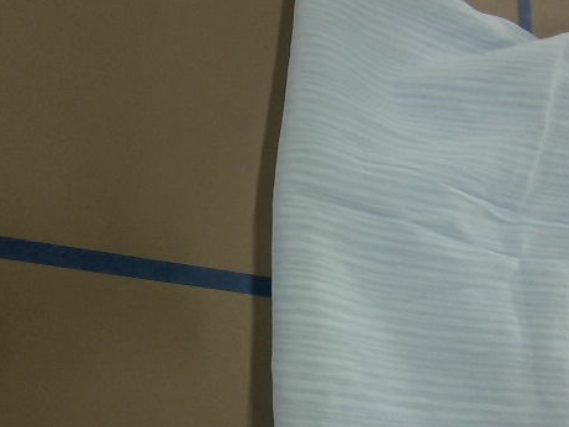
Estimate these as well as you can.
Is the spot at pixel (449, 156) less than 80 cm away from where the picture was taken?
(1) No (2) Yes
(2)

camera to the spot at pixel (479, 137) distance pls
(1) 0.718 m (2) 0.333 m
(2)

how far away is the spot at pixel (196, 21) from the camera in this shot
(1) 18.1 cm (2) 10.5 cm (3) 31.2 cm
(3)

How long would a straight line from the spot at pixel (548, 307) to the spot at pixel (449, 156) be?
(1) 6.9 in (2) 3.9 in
(2)

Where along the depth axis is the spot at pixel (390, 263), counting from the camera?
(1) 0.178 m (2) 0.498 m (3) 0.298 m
(3)

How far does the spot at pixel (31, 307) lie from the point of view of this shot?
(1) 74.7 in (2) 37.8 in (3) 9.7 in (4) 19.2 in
(3)

